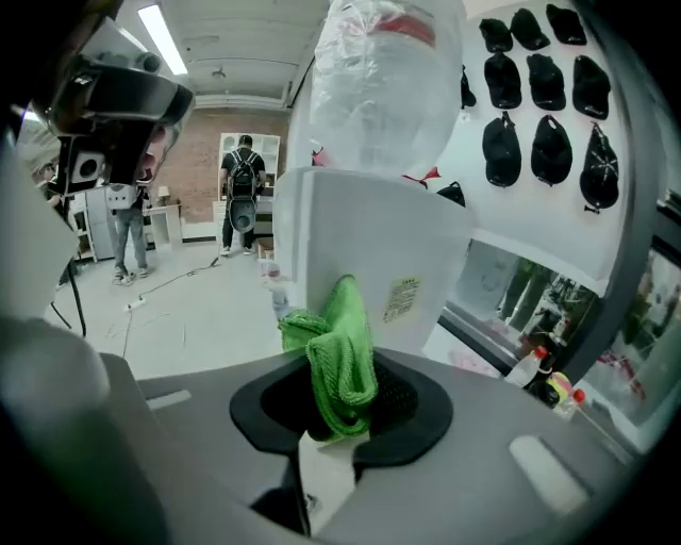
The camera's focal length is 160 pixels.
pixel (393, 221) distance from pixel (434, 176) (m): 0.180
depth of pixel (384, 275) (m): 0.155
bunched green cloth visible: yes
